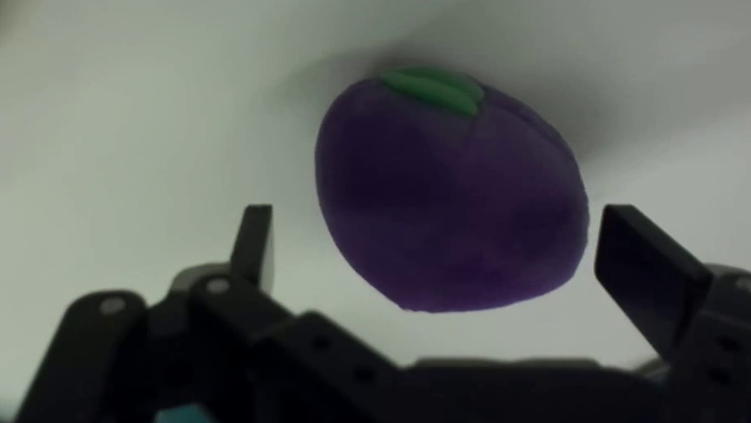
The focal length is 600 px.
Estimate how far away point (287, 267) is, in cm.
24.1
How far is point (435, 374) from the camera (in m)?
0.094
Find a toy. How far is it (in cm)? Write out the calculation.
Location: (451, 198)
Edge pixels: (318, 197), (581, 178)
Size in the image = sqrt((581 - 318)^2 + (197 - 178)^2) = 264 px
True size: about 7.3 cm
Distance = focal length * true size / size in the image = 600 * 7.3 / 264 = 16.6 cm
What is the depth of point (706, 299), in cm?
11.2
